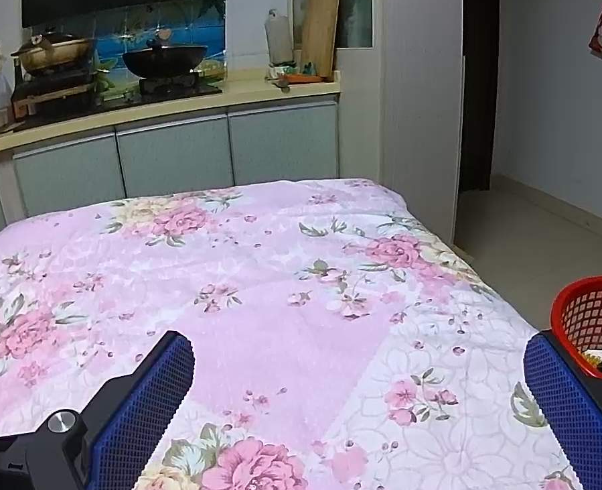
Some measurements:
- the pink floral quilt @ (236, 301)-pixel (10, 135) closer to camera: pink floral quilt @ (236, 301)
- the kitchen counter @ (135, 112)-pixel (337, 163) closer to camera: kitchen counter @ (135, 112)
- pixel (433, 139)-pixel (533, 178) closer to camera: pixel (433, 139)
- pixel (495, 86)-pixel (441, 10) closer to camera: pixel (441, 10)
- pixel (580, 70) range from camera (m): 1.66
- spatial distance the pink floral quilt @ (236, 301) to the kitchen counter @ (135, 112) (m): 0.99
